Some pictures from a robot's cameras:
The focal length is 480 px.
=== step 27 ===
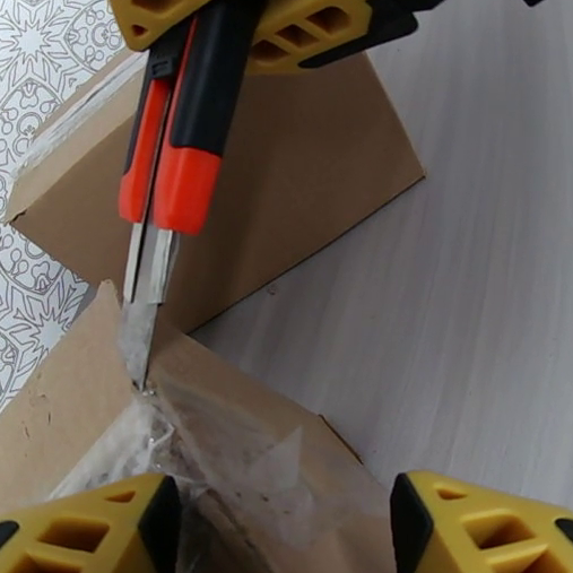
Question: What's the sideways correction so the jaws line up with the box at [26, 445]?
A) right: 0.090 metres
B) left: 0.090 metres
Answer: B)

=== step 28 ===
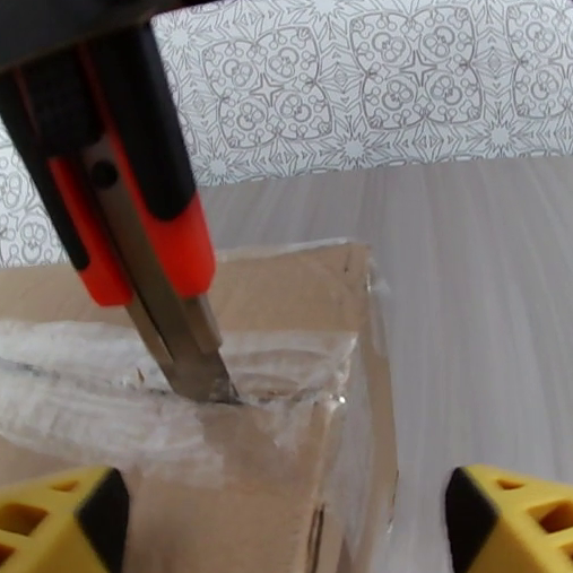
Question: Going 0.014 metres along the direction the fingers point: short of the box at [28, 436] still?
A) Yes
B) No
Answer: A)

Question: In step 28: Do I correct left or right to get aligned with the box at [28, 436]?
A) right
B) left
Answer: B)

